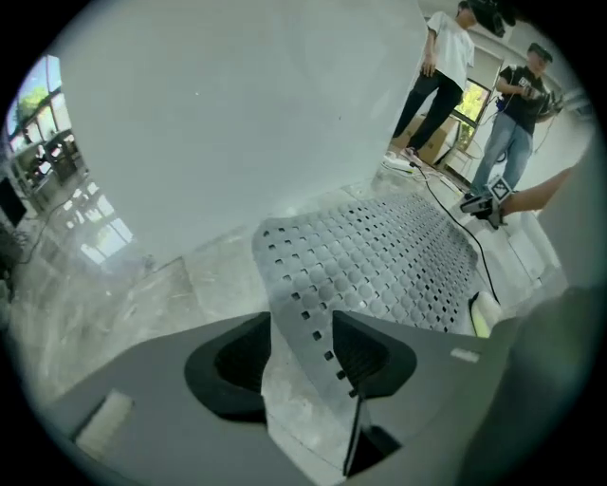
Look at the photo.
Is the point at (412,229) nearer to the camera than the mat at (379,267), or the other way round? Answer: For the mat at (379,267) versus the point at (412,229), closer to the camera is the mat at (379,267).
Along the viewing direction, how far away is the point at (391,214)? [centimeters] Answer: The camera is separated from the point at (391,214) by 35.5 centimeters.
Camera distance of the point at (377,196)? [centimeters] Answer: The point at (377,196) sits 40.1 centimeters from the camera.
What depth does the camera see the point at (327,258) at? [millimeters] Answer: From the viewpoint of this photo, the point at (327,258) is 243 millimeters away.
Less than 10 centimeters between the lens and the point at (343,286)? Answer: No.
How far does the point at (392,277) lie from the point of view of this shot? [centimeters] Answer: The range from the camera to the point at (392,277) is 23.7 centimeters.
